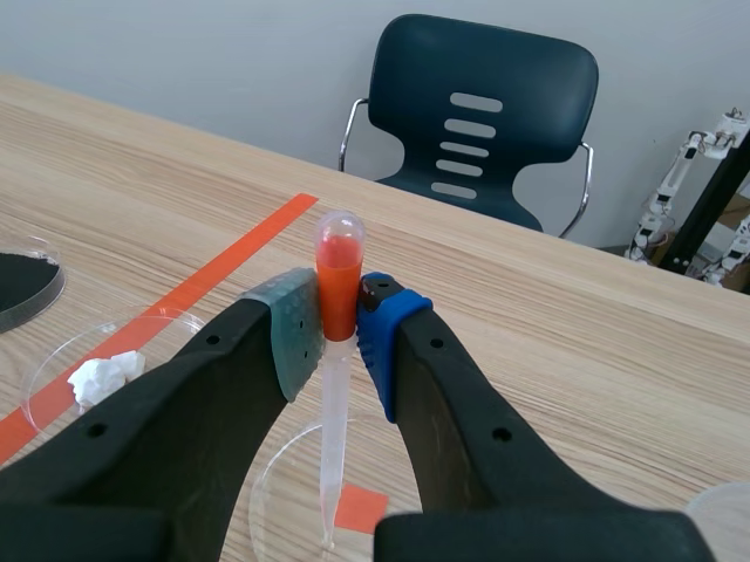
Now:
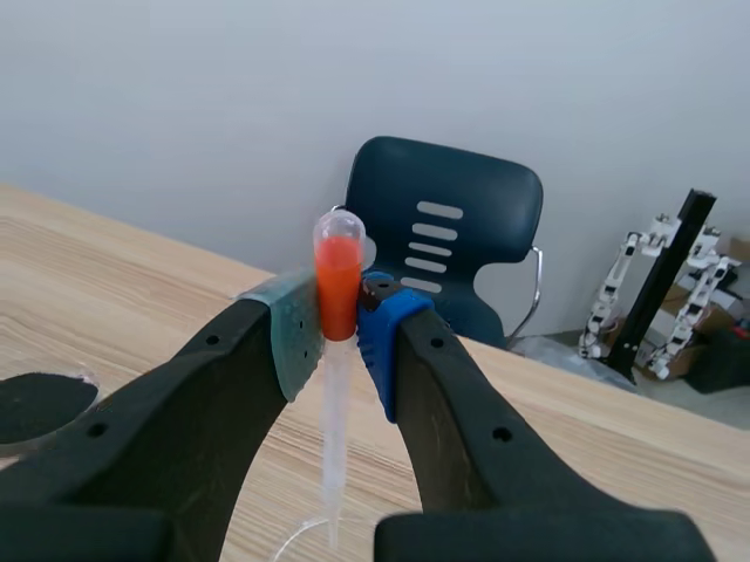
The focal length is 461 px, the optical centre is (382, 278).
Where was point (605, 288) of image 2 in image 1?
[657, 197]
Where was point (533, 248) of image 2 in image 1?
[583, 144]
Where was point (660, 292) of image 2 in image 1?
[720, 202]
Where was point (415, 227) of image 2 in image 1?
[448, 124]
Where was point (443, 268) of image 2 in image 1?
[479, 171]
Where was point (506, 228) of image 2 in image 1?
[552, 123]
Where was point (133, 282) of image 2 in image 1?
[116, 162]
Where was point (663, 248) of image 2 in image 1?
[731, 149]
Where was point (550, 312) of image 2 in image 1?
[593, 223]
